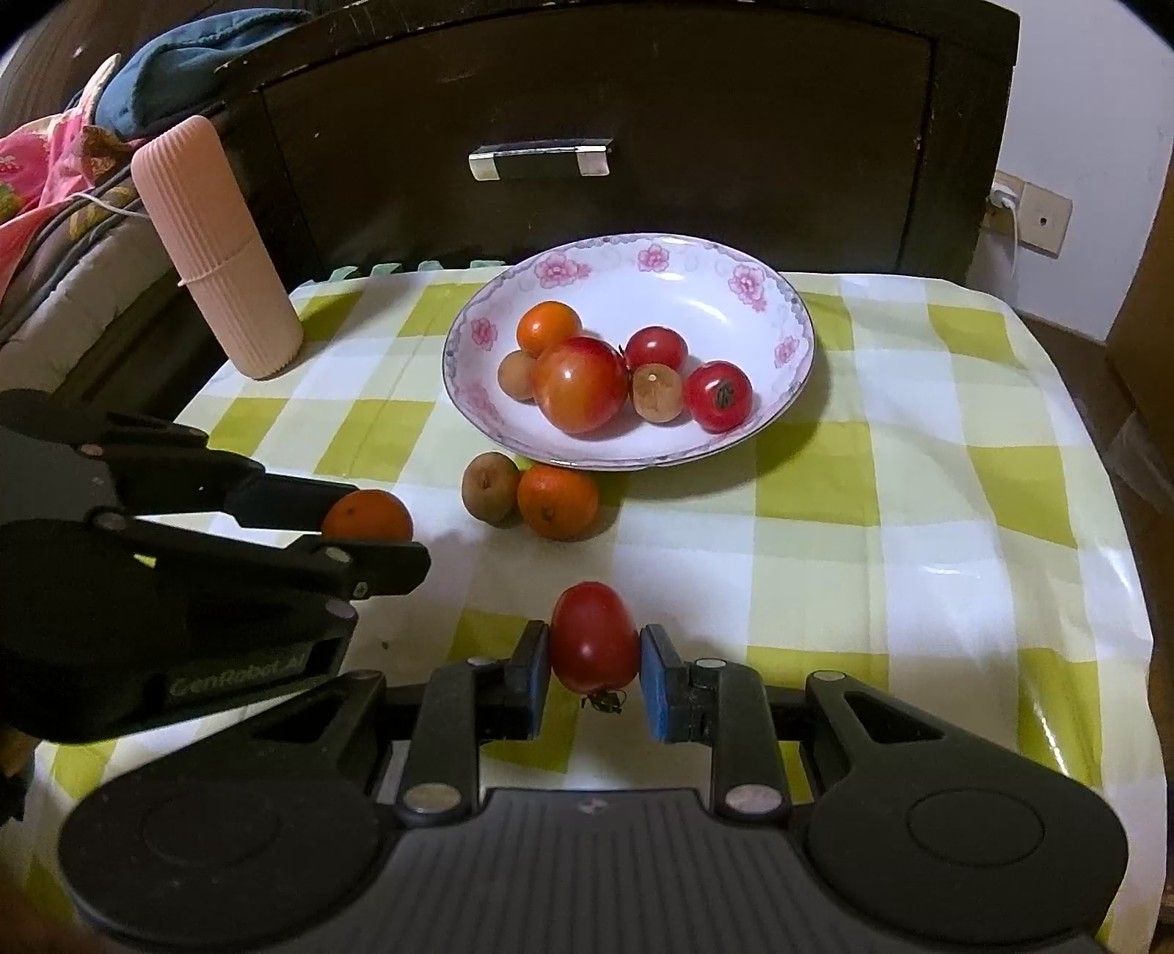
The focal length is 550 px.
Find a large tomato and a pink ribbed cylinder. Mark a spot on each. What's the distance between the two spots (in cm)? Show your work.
Large tomato: pixel (580, 387), depth ≈ 23.2 cm
Pink ribbed cylinder: pixel (213, 250), depth ≈ 24.4 cm
Difference in the image plane ≈ 24.7 cm
Depth difference = 24.4 − 23.2 = 1.2 cm
Distance = √(difference in the image plane² + depth difference²) = √(24.7² + 1.2²) = 24.7 cm
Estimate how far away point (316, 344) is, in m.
0.344
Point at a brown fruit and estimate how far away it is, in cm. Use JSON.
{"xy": [490, 486], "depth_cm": 22.6}
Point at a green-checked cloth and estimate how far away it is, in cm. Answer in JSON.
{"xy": [918, 478], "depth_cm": 21.9}
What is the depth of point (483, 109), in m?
0.276
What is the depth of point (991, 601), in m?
0.175
